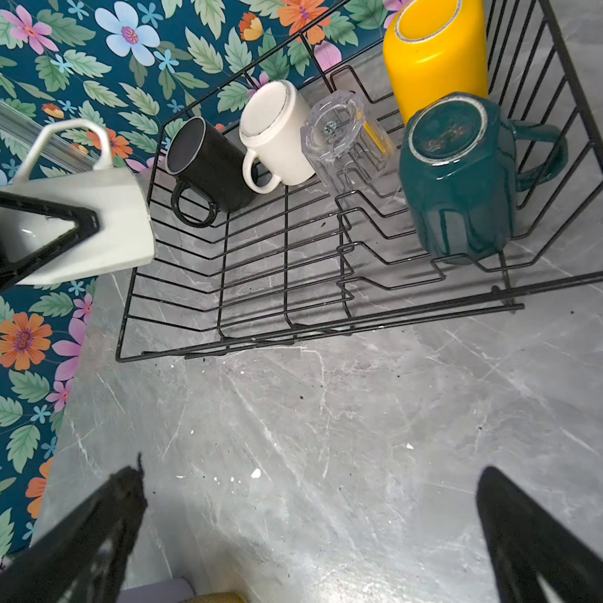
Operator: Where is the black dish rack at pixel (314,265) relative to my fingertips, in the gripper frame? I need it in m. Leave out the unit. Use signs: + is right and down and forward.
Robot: 0.017, 0.072, 0.321
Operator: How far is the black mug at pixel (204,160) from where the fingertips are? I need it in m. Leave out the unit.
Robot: 0.400
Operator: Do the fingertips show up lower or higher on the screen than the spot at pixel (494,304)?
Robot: Lower.
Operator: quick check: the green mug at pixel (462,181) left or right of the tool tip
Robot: right
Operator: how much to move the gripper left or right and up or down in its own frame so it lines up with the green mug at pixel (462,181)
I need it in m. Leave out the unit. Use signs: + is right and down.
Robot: 0.100, -0.050
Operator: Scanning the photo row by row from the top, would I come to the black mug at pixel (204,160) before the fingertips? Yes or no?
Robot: Yes.
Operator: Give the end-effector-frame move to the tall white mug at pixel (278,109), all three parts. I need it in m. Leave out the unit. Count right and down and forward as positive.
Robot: -0.024, -0.087, 0.349
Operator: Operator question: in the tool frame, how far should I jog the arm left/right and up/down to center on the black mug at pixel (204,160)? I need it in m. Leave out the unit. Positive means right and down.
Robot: -0.119, -0.036
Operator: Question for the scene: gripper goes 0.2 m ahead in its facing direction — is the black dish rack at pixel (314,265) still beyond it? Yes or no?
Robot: Yes.
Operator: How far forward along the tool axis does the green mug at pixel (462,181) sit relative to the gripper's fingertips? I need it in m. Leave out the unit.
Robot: 0.154
